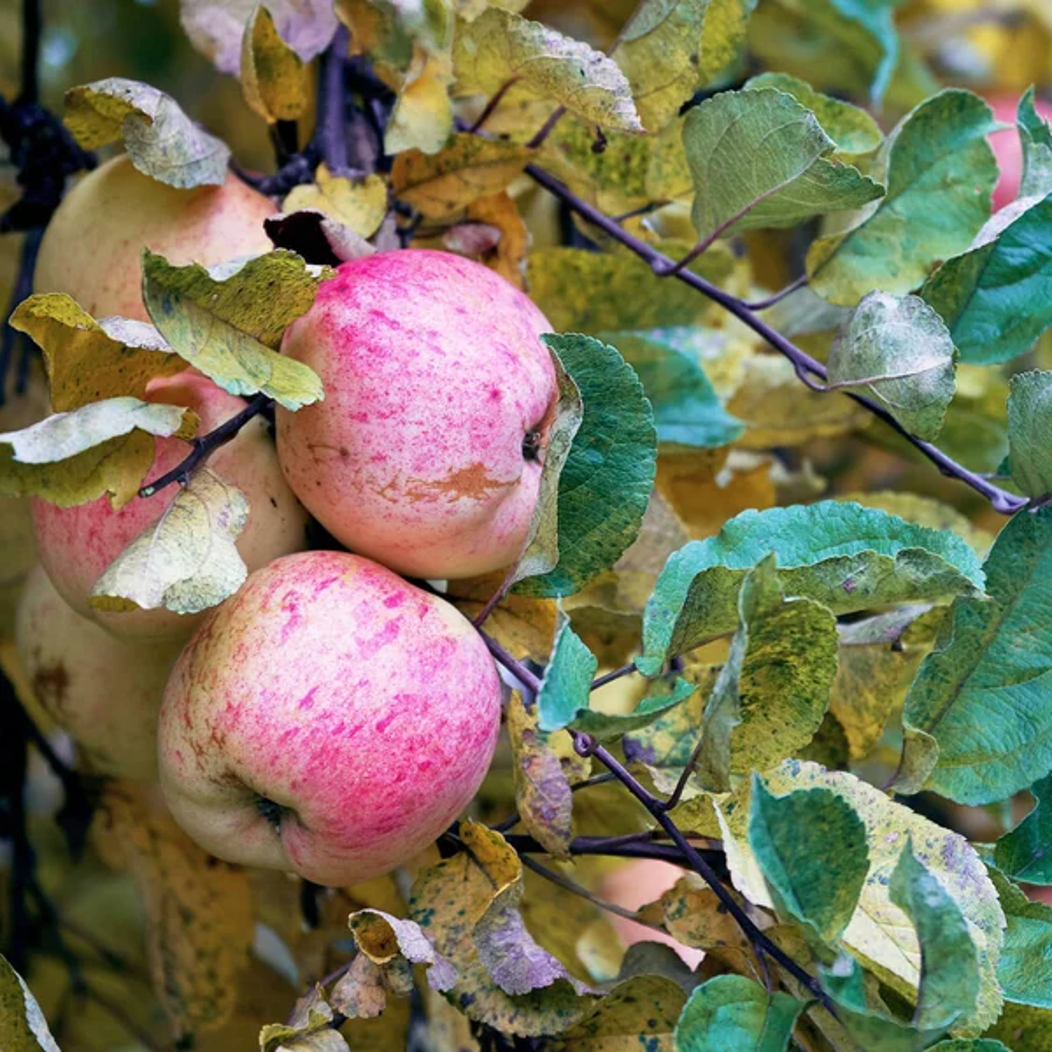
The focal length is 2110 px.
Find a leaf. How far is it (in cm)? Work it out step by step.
Position in the image: (807, 568)
Edges: (653, 597), (965, 544)
Apparent span = sqrt((965 - 653)**2 + (597 - 544)**2) = 316 px
Actual span ~ 6.4 cm
Depth = focal length * actual span / apparent span = 2110 * 6.4 / 316 = 42.7 cm
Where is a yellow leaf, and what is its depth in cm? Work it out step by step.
Position in the image: (179, 907)
Edges: (128, 784), (227, 1019)
Apparent span = sqrt((227 - 128)**2 + (1019 - 784)**2) = 255 px
Actual span ~ 6.9 cm
Depth = focal length * actual span / apparent span = 2110 * 6.9 / 255 = 57.1 cm
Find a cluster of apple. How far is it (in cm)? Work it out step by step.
Position in the image: (307, 632)
Edges: (270, 206), (286, 868)
Apparent span = sqrt((286 - 270)**2 + (868 - 206)**2) = 662 px
Actual span ~ 13.6 cm
Depth = focal length * actual span / apparent span = 2110 * 13.6 / 662 = 43.3 cm
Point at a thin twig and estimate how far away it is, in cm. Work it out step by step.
Position in the image: (772, 337)
Edges: (526, 165), (1017, 509)
Apparent span = sqrt((1017 - 526)**2 + (509 - 165)**2) = 600 px
Actual span ~ 14.1 cm
Depth = focal length * actual span / apparent span = 2110 * 14.1 / 600 = 49.6 cm
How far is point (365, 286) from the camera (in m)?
0.435
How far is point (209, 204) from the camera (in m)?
0.481
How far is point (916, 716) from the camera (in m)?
0.454
